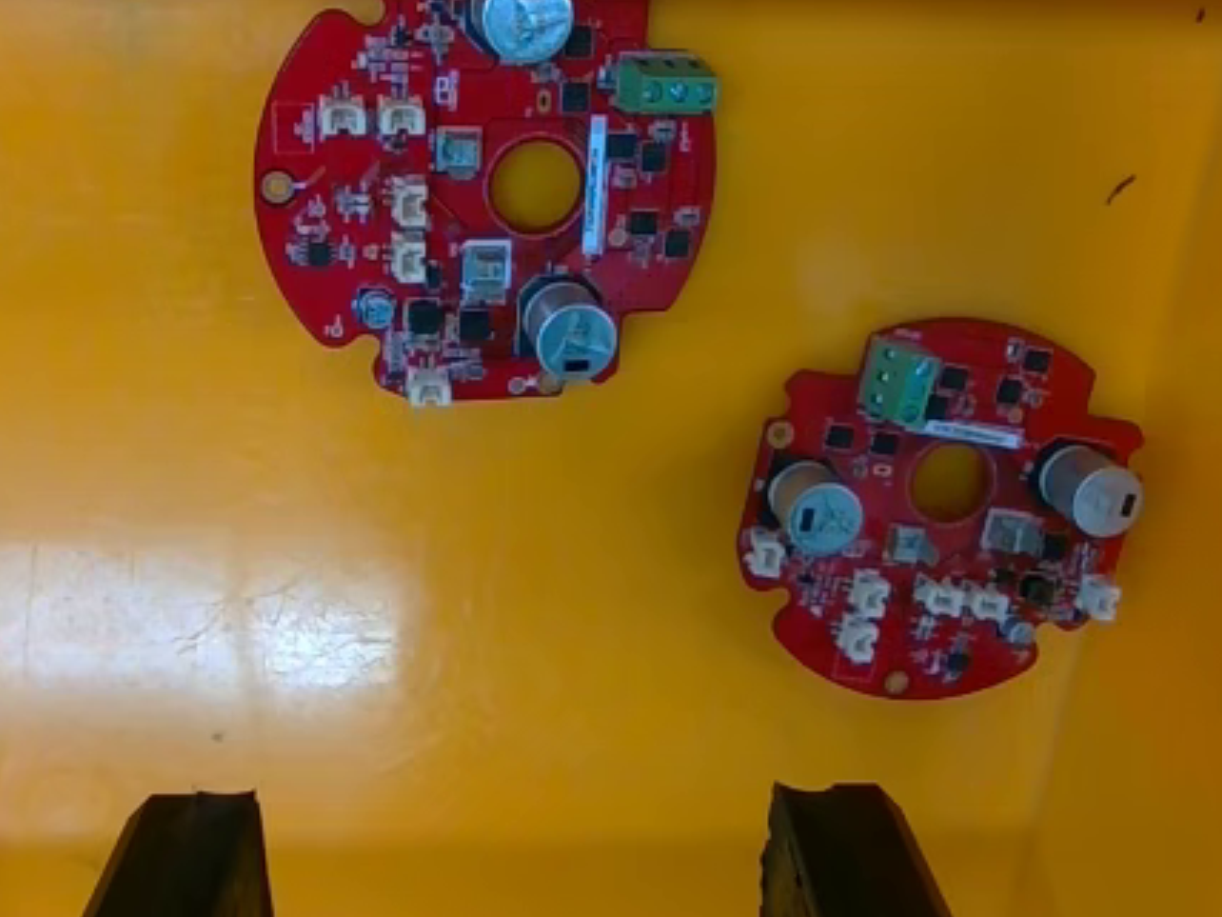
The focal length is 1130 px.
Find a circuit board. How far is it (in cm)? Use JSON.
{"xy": [843, 509], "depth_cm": 23.2}
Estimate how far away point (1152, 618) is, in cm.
25.5
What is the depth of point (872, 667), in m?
0.257
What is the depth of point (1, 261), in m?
0.230
